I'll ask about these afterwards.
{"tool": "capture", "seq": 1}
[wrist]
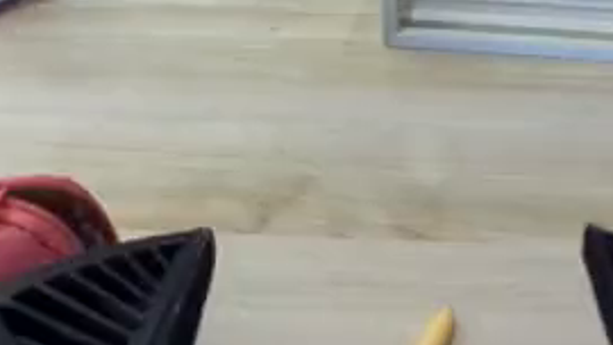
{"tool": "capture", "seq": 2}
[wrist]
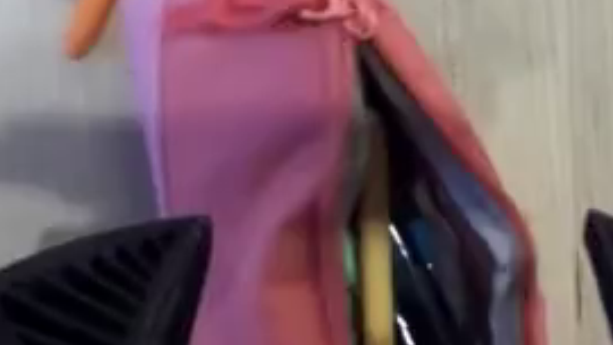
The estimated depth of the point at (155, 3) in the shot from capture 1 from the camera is 59.6 cm.
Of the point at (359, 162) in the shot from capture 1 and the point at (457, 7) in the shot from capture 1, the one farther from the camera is the point at (457, 7) in the shot from capture 1.
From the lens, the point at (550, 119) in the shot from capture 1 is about 46.3 cm away.
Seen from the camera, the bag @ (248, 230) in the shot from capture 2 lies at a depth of 24.5 cm.
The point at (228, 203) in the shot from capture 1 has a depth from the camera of 43.0 cm.
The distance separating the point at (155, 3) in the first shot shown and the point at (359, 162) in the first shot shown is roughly 23.0 cm.
